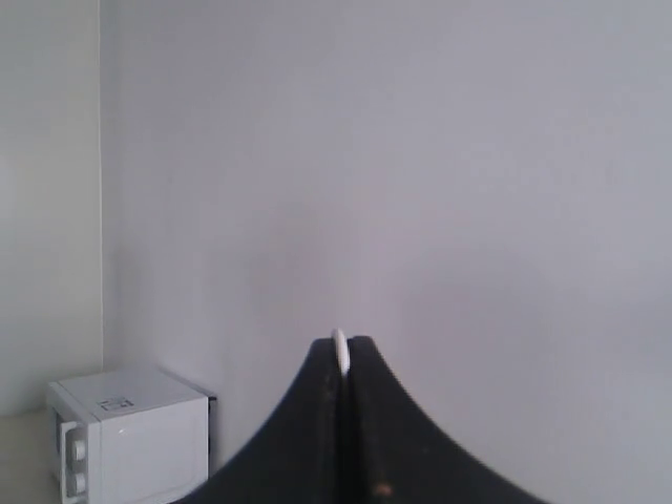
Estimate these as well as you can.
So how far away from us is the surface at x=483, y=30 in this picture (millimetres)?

Approx. 753 mm

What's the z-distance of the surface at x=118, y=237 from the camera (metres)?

Approx. 1.942 m

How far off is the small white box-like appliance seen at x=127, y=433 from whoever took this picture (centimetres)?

Approx. 126.6 cm

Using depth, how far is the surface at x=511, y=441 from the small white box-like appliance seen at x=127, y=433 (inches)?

Approx. 37.3 in

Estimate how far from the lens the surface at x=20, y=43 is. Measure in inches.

Approx. 74.6 in

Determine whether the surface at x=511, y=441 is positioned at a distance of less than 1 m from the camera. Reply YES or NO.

YES

